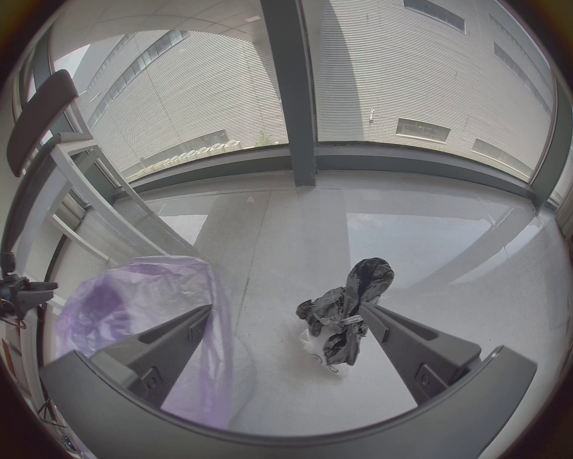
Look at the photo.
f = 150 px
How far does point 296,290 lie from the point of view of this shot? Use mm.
302
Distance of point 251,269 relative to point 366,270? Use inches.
10.3
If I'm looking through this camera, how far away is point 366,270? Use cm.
14.8
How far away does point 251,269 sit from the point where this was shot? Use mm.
346
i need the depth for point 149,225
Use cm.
50.7
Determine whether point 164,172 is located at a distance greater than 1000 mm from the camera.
no
